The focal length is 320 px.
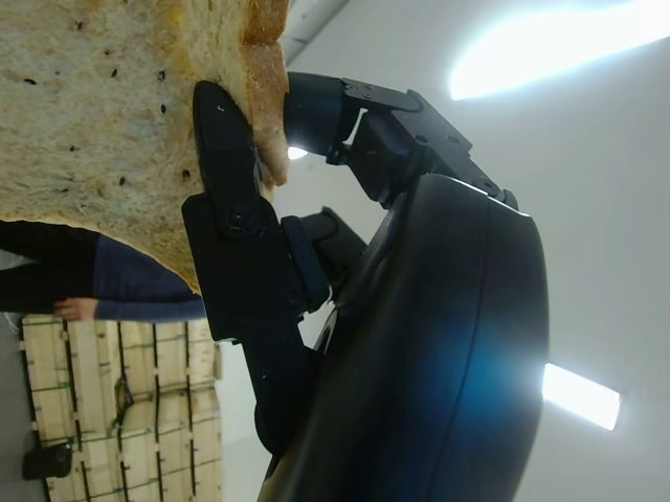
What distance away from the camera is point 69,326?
2592mm

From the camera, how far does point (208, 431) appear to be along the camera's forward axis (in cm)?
315.3

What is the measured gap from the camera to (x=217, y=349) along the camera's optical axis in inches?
136.04

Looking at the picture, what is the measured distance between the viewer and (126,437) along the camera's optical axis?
113.42 inches

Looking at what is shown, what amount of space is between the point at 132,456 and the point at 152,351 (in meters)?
0.946

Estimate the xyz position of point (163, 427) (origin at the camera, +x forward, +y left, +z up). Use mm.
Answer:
(2986, 1540, -1711)

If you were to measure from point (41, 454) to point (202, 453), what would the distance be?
4.408 feet

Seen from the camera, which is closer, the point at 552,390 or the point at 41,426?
the point at 552,390

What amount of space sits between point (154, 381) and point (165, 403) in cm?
26.3

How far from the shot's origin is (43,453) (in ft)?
8.345

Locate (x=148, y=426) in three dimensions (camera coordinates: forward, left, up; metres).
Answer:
(2.954, 1.673, -1.685)

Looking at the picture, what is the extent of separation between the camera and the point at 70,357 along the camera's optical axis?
2.629 metres

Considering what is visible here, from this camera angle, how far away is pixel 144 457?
2974 mm

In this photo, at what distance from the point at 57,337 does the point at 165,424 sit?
125.0 cm

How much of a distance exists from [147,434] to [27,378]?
43.76 inches

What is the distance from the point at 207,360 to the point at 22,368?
60.01 inches

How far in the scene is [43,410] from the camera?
8.521ft

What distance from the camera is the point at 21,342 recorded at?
2496mm

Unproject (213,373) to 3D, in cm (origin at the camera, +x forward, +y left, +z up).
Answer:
(347.0, 124.0, -139.2)
